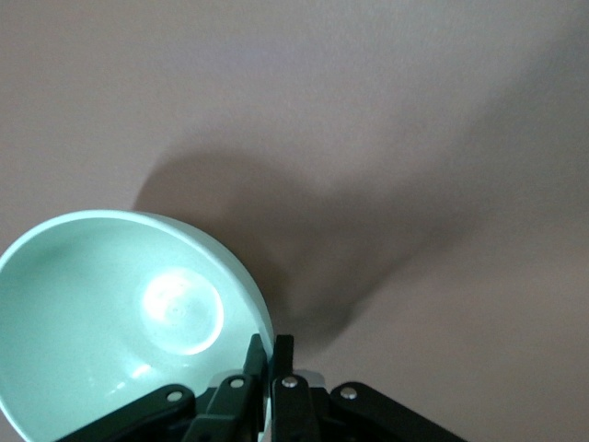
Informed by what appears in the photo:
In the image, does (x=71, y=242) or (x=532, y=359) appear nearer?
(x=71, y=242)

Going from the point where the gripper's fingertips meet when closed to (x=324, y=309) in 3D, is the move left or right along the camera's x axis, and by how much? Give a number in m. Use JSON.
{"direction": "right", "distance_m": 0.026}

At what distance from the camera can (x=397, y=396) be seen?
0.649ft

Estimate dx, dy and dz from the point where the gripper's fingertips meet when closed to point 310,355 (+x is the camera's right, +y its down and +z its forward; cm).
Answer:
(1.9, 1.6, 3.8)

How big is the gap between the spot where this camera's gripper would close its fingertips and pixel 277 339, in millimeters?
14

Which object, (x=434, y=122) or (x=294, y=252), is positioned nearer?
(x=434, y=122)

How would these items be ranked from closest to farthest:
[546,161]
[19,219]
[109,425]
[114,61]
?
[109,425] < [546,161] < [114,61] < [19,219]

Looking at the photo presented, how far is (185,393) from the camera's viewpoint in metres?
0.110

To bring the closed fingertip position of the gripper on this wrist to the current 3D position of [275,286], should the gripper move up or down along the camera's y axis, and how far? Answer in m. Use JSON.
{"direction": "up", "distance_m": 0.025}

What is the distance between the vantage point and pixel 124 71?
174 millimetres

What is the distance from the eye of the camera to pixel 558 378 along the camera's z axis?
178mm

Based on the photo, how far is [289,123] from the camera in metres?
0.167

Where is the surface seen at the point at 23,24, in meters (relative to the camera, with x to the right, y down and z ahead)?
(-0.136, -0.098, 0.176)

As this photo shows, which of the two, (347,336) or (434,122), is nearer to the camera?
(434,122)

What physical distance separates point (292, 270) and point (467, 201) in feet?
0.301

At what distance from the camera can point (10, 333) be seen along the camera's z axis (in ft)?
0.500

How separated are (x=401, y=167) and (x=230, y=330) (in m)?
0.117

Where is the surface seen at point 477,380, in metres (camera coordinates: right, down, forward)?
(0.096, 0.084, 0.187)

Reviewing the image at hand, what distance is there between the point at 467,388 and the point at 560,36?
0.170m

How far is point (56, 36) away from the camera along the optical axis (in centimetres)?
17.5

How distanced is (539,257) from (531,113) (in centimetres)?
6.5

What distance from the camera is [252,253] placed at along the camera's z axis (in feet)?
0.625

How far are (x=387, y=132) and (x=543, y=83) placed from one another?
64mm

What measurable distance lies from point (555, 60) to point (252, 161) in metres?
0.134

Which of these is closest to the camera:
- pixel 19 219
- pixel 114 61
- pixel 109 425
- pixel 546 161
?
pixel 109 425

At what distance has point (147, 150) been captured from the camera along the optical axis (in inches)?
7.25

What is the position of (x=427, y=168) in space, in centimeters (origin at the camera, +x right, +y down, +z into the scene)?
(5.9, -2.4, 16.2)
